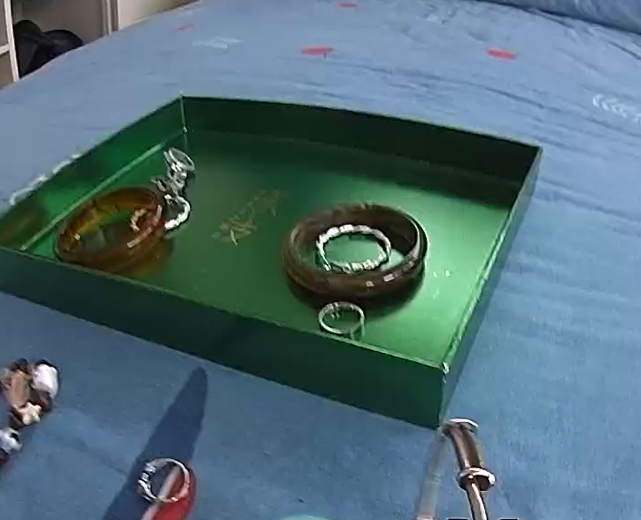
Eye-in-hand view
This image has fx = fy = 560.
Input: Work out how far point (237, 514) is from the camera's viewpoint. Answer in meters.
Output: 0.185 m
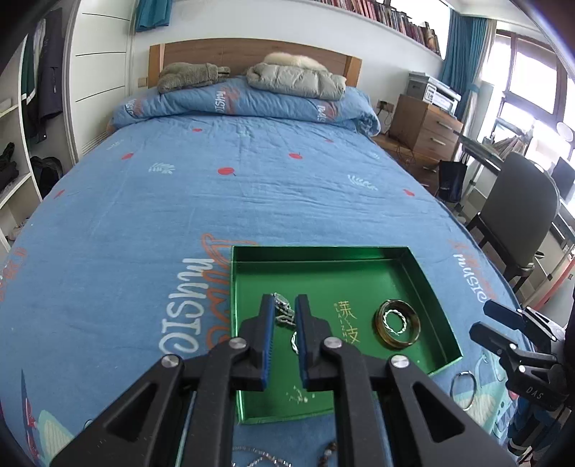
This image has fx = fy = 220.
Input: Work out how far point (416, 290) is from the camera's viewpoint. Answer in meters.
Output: 0.317 m
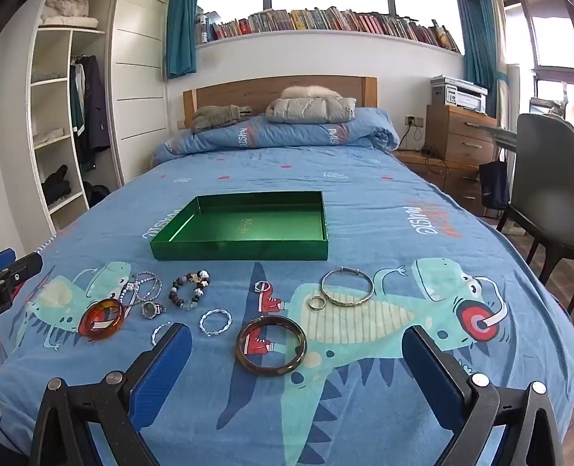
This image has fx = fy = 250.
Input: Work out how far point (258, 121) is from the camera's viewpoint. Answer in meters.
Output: 1.457 m
